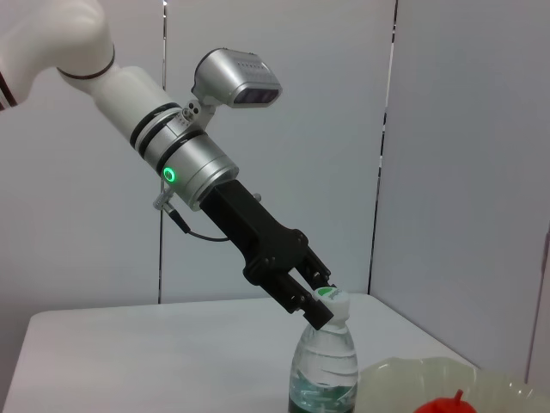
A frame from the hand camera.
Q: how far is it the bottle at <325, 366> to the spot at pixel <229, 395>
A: 219 millimeters
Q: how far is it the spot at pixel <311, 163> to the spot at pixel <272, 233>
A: 514 millimeters
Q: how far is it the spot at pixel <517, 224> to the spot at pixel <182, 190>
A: 445 millimeters
